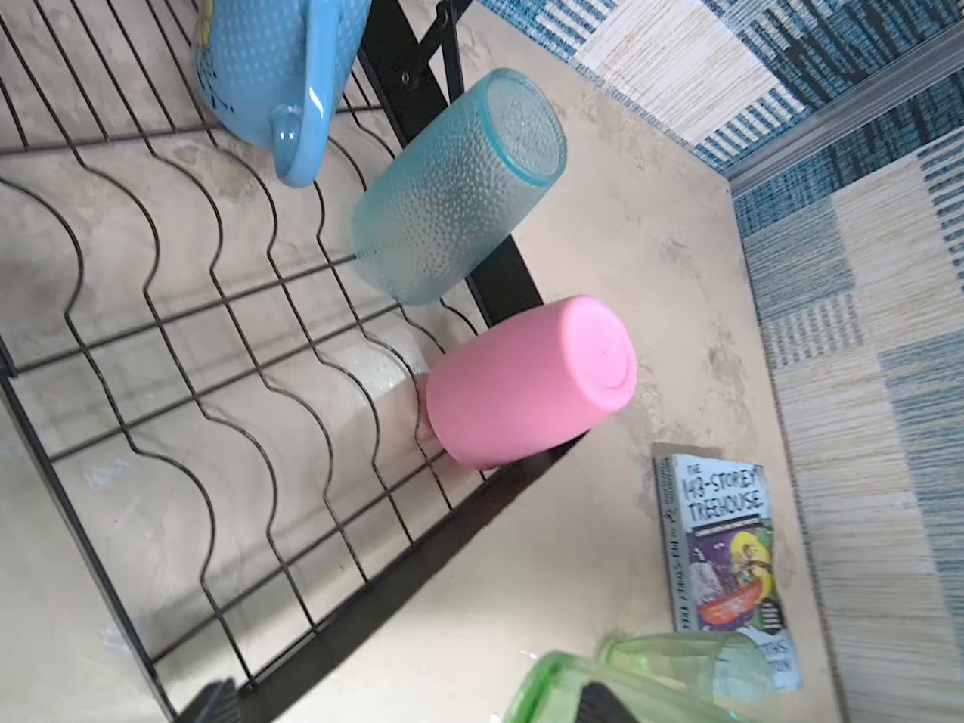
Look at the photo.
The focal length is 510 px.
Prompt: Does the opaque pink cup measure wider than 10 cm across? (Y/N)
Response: N

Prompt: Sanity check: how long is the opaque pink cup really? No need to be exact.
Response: 12 cm

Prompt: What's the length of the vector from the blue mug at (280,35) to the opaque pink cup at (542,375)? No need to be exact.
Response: 20 cm

